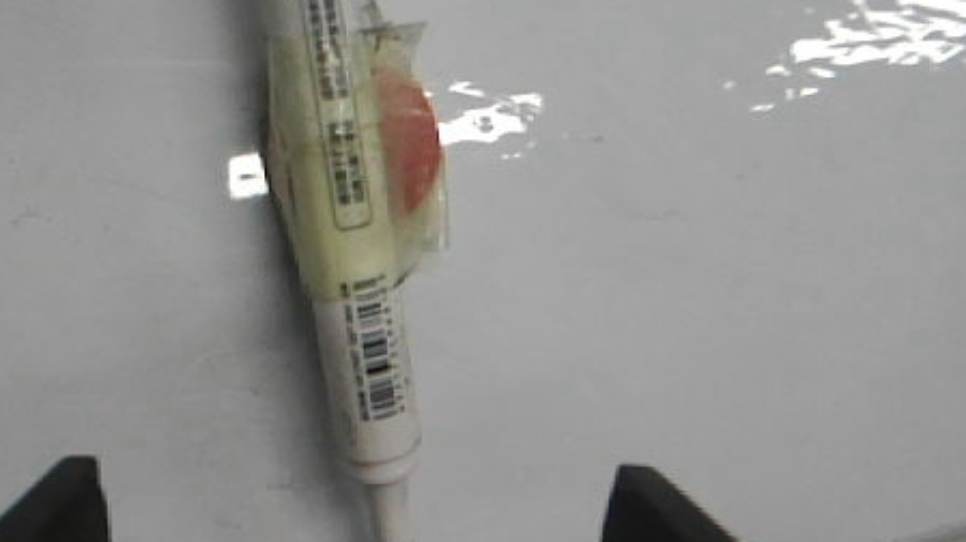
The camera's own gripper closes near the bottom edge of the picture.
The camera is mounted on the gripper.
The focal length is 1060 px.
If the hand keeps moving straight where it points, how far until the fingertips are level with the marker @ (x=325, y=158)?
Roughly 6.1 centimeters ahead of the tips.
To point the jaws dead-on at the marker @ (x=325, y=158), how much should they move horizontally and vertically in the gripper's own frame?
It's 0.3 centimeters to the left and 2.5 centimeters up in the gripper's frame.
